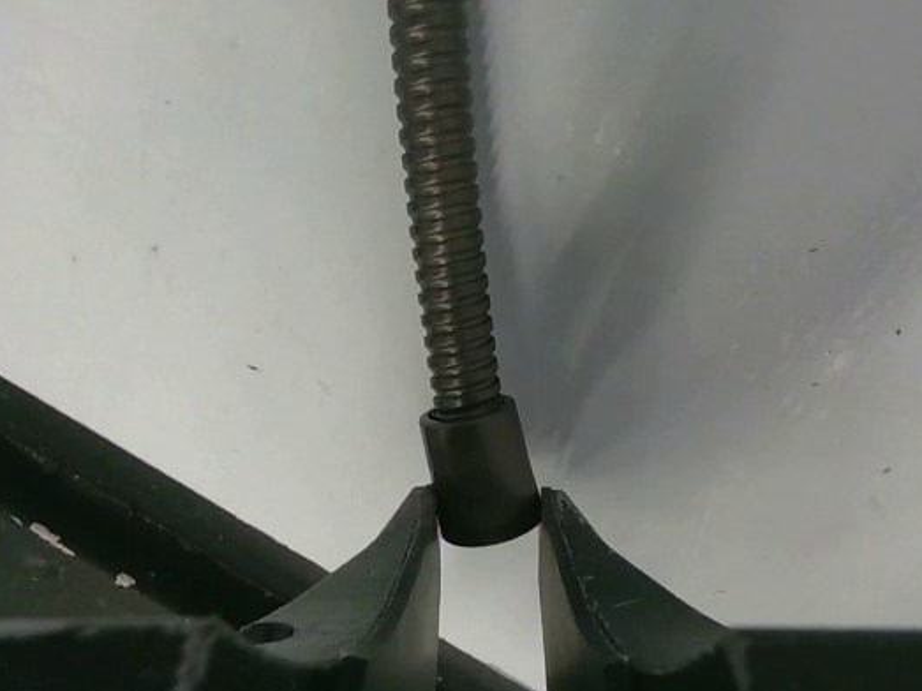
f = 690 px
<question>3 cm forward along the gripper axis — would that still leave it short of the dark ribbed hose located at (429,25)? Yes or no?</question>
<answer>yes</answer>
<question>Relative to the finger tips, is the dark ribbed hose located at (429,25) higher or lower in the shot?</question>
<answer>higher</answer>
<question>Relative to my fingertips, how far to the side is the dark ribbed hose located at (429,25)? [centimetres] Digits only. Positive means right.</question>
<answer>-1.0</answer>
